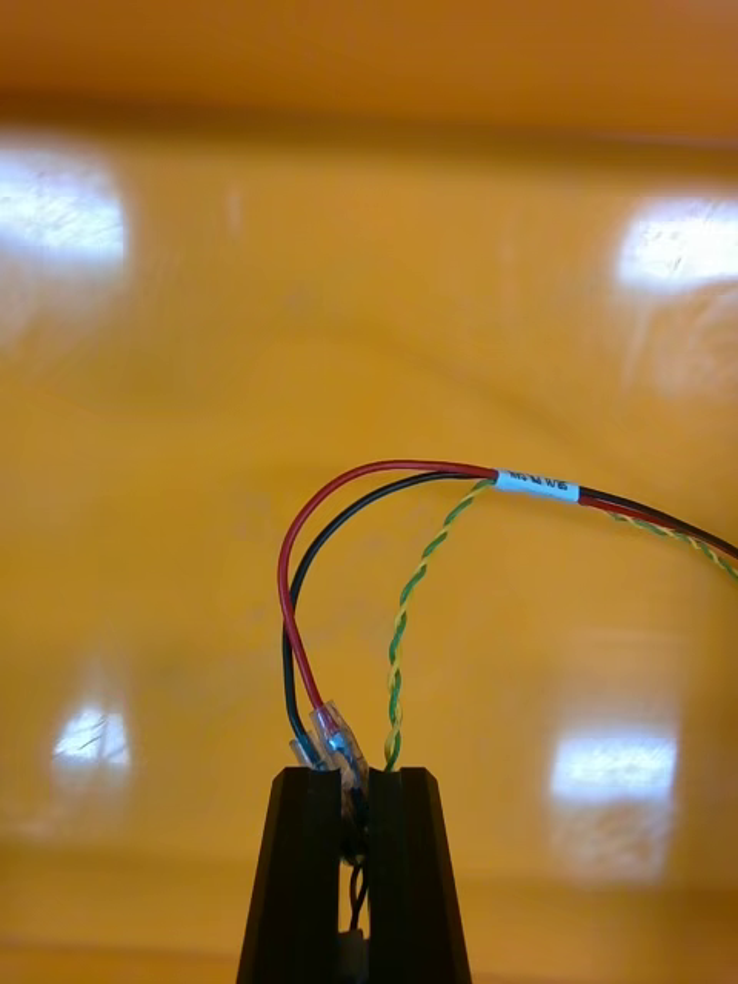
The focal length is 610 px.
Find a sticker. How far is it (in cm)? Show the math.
Pixel: (503, 480)
Opposite edges: (498, 479), (578, 493)
Apparent size = sqrt((578 - 498)^2 + (493 - 479)^2) = 81 px
Physical size: about 2.3 cm
Distance = focal length * physical size / apparent size = 610 * 2.3 / 81 = 17.3 cm
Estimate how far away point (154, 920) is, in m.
0.20
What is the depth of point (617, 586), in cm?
17.8
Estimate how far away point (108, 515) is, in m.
0.17
